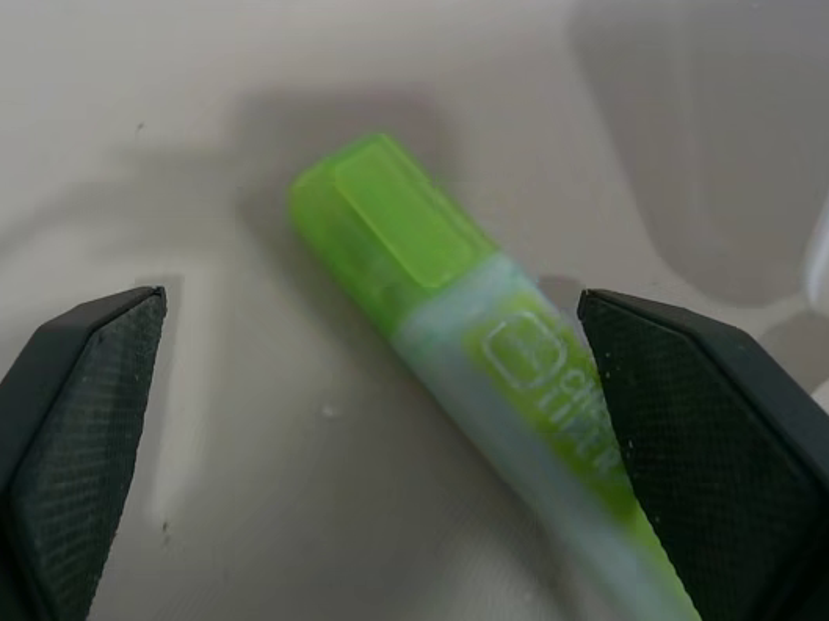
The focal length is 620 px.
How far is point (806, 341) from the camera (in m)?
0.112
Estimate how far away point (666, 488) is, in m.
0.076
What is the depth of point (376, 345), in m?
0.110
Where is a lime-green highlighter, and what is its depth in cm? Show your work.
Position in the image: (466, 319)
Edge pixels: (466, 432), (577, 340)
Span in the image = √((577 − 466)² + (432 − 340)²) = 144 px
True span ≈ 2.2 cm
Depth = focal length × true span / span in the image = 620 × 2.2 / 144 = 9.5 cm
